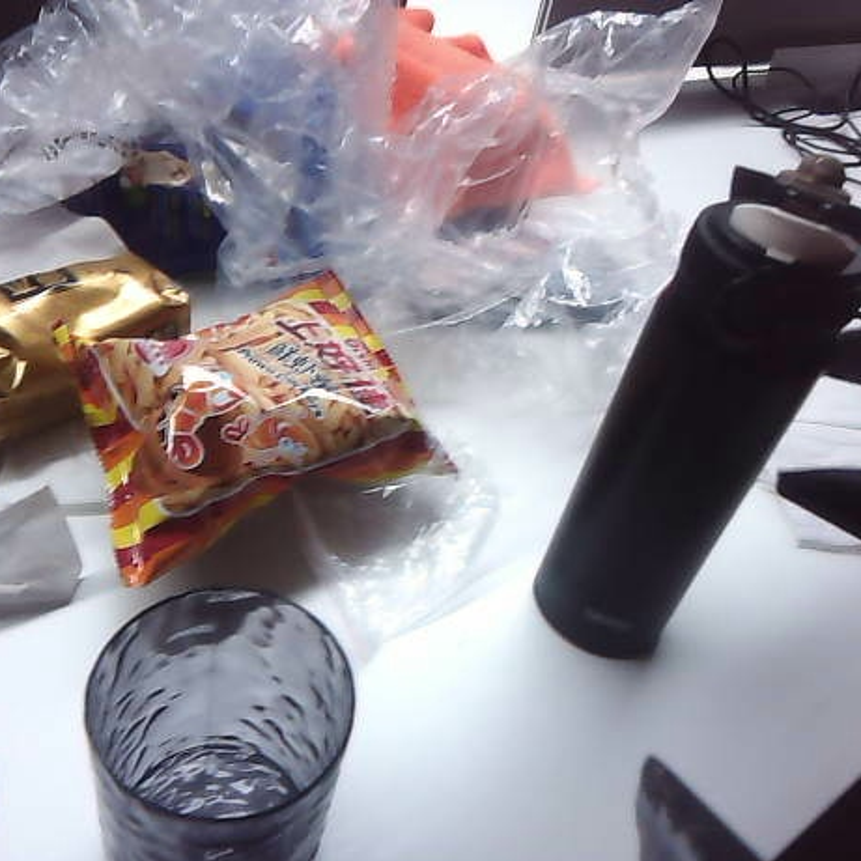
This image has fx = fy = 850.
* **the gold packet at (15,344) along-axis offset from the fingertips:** 31 cm
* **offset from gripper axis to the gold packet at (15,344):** left by 17 cm, down by 7 cm
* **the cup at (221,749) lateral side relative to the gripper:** left
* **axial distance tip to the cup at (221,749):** 16 cm
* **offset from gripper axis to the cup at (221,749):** left by 5 cm, down by 17 cm
